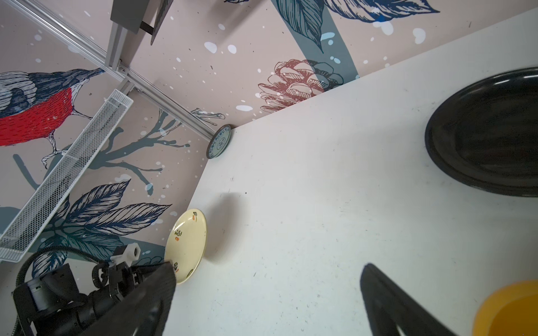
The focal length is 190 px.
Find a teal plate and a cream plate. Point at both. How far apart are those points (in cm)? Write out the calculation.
Teal plate: at (219, 141), depth ≈ 76.8 cm
Cream plate: at (185, 244), depth ≈ 46.3 cm
Offset across the image ≈ 27.1 cm
Depth offset = 76.8 - 46.3 = 30.5 cm
Straight-line distance = √(offset across the image² + depth offset²) = √(27.1² + 30.5²) = 40.8 cm
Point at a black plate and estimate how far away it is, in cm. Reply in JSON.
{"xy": [480, 137], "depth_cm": 22.9}
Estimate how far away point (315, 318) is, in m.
0.26
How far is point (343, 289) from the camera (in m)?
0.26
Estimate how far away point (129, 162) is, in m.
0.66
